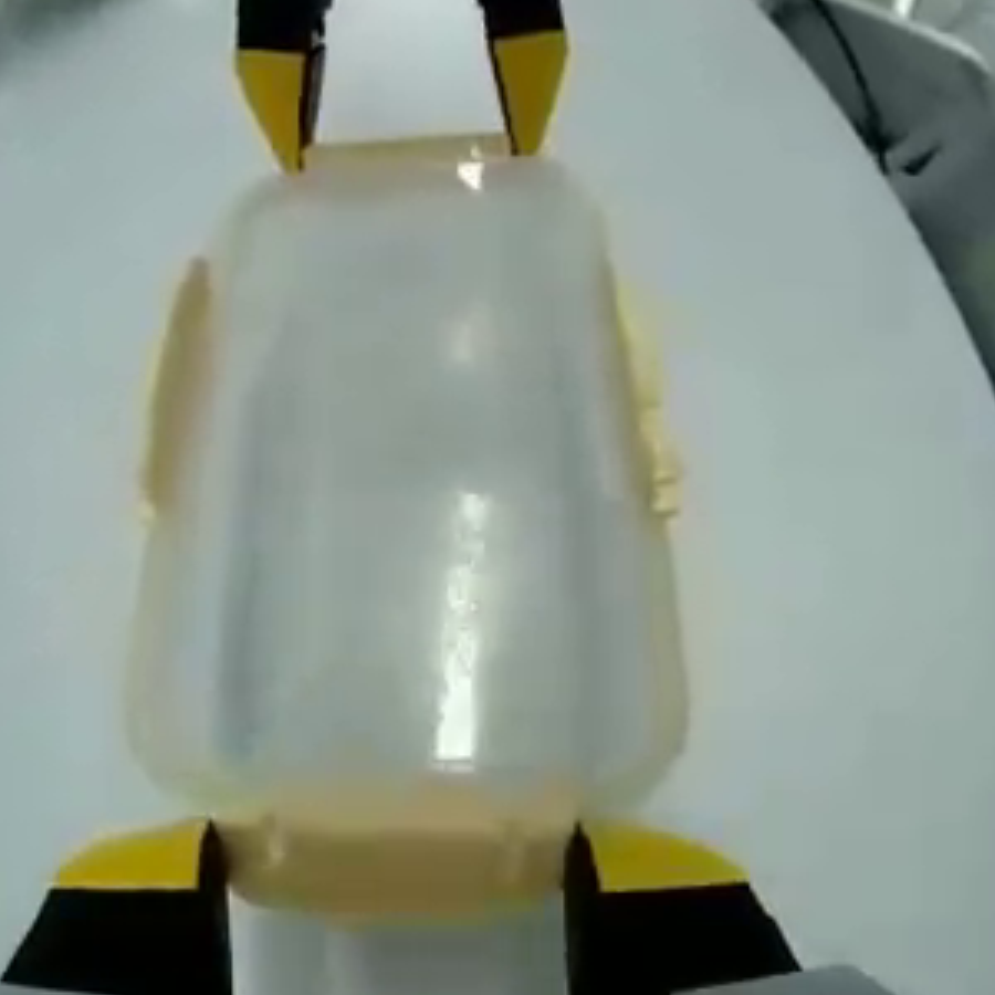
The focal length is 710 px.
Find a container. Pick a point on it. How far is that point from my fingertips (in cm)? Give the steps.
Where the fingertips would meet: at (383, 767), depth ≈ 12.4 cm
Container: at (402, 668), depth ≈ 18.6 cm
Forward = object depth - fingertip depth = 18.6 - 12.4 = 6.2 cm
Right of the fingertips ≈ 0.4 cm
Down from the fingertips ≈ -0.4 cm
Distance = sqrt(forward^2 + right^2 + down^2) = sqrt(6.2^2 + 0.4^2 + (-0.4)^2) = 6.2 cm
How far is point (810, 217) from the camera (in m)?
0.268
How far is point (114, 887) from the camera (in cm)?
8.2
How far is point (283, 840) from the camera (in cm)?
10.4
